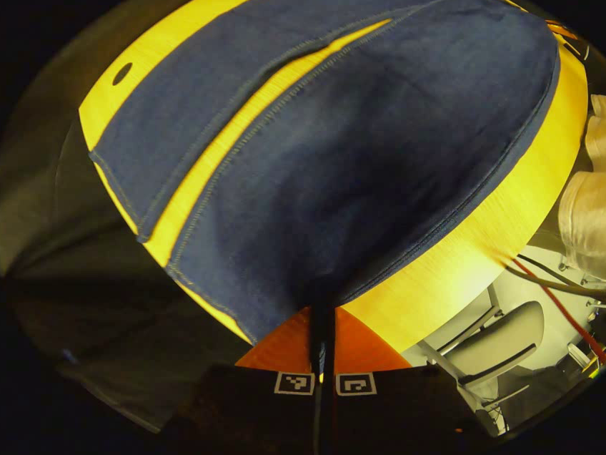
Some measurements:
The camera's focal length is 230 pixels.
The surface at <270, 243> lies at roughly 7.2 inches from the camera.
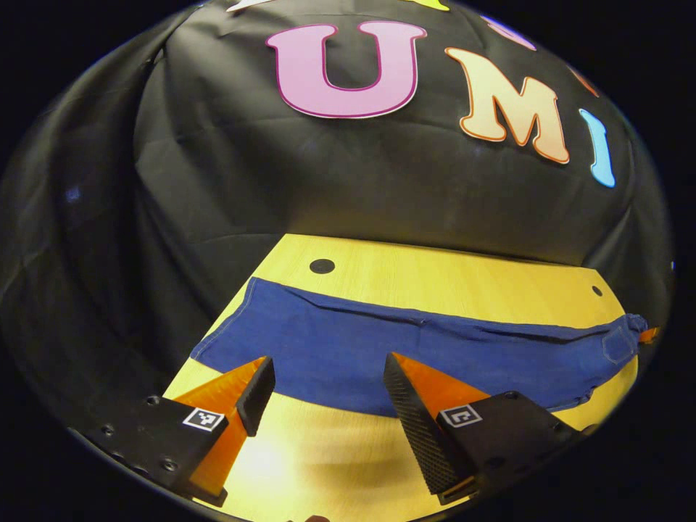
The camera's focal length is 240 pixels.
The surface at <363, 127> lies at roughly 15.5 inches from the camera.
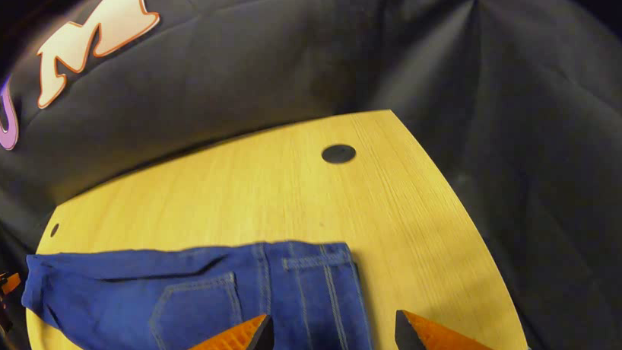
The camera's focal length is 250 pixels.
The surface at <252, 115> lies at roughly 18.8 inches from the camera.
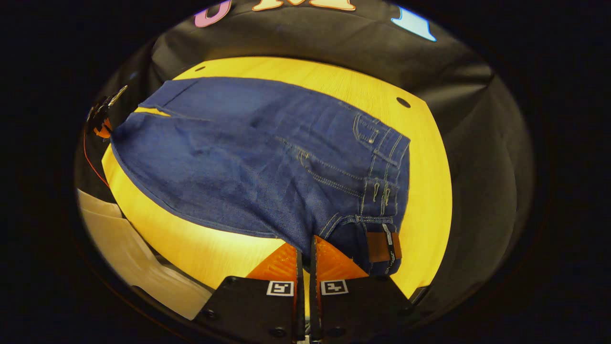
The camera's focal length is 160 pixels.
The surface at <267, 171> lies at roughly 8.3 inches from the camera.
